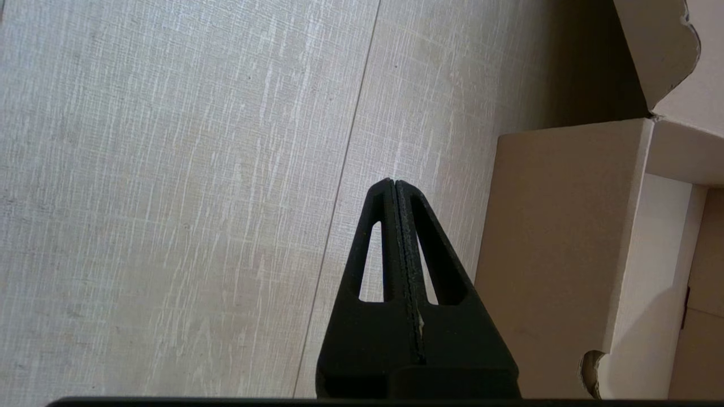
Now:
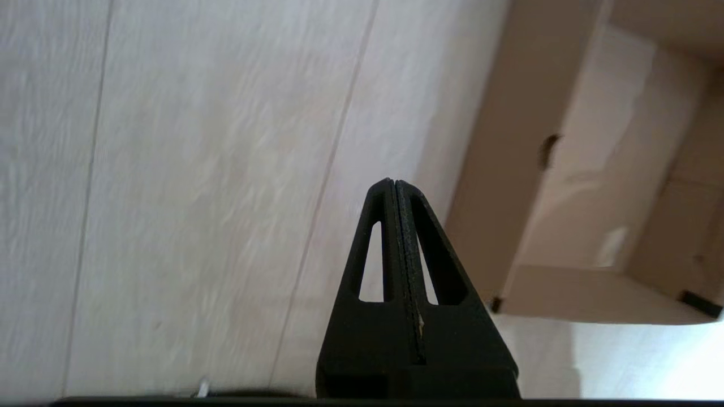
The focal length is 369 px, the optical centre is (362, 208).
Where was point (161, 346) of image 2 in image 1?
out of view
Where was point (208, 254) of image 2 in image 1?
out of view
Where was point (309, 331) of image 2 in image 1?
out of view
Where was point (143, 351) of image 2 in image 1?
out of view
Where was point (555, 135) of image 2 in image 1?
[592, 350]
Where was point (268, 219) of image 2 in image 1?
out of view
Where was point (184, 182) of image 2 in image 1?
out of view
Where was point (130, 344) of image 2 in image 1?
out of view
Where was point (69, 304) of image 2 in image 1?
out of view
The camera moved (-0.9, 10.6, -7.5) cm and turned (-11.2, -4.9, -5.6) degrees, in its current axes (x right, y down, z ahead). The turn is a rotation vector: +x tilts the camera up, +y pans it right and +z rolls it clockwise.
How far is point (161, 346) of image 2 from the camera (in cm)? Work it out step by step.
Match in image 1: out of view, so can't triangulate
Estimated depth ≈ 34.6 cm
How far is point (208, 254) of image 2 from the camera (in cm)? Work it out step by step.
Match in image 1: out of view, so can't triangulate
Estimated depth ≈ 33.4 cm
